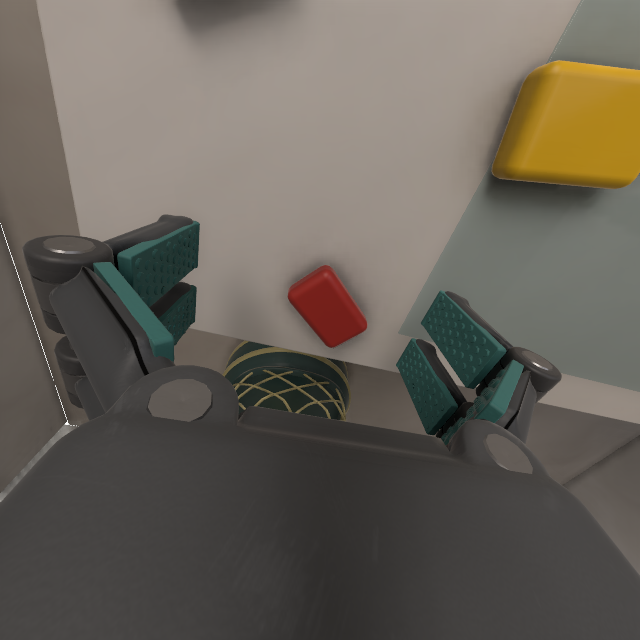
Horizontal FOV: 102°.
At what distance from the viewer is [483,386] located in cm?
9.5

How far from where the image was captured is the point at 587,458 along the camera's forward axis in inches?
66.30

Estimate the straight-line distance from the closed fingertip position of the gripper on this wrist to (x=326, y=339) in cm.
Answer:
5.6

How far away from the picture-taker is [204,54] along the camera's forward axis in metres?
0.116

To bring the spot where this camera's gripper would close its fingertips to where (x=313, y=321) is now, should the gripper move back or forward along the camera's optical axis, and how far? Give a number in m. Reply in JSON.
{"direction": "forward", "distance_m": 0.043}

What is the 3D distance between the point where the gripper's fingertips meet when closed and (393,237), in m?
0.074

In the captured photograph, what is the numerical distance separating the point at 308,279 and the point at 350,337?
5.1 cm

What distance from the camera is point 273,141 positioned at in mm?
134

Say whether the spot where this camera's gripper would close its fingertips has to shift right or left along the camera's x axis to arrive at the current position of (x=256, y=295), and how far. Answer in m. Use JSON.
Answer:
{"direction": "left", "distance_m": 0.042}

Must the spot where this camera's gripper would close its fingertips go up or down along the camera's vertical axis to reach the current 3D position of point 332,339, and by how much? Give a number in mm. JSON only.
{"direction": "down", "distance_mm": 21}

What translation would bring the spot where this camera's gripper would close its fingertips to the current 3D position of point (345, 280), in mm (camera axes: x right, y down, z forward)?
(20, -20, 48)

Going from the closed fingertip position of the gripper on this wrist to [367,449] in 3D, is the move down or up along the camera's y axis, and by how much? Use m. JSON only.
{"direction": "down", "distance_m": 0.027}

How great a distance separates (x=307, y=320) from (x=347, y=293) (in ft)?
0.105

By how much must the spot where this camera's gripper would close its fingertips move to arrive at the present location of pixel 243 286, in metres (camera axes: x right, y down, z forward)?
(-0.050, -0.016, 0.048)

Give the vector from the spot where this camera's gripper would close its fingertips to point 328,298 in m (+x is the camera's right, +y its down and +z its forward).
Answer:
(0.008, -0.006, 0.035)

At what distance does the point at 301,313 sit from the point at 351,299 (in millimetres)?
34

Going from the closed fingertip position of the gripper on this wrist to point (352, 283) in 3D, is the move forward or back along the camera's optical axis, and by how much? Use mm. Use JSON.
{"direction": "forward", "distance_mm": 49}

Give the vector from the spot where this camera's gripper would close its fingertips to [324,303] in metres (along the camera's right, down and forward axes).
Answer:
(0.005, -0.003, 0.036)

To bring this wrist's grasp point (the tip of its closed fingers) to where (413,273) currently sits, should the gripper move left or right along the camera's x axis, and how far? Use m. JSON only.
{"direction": "right", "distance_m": 0.066}

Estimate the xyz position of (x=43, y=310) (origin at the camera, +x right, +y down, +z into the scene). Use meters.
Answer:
(-0.068, -0.002, 0.064)
